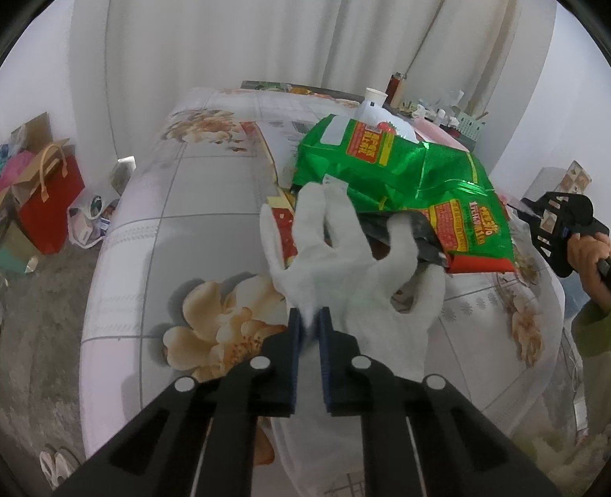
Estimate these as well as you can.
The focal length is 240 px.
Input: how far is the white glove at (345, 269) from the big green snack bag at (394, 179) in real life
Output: Approx. 12.7 cm.
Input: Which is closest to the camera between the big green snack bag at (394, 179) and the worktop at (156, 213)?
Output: The worktop.
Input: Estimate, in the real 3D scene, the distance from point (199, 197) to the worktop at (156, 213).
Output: Approx. 3.9 cm.
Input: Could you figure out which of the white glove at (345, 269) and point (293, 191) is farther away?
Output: Point (293, 191).
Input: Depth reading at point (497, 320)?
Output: Approx. 16.0 cm.
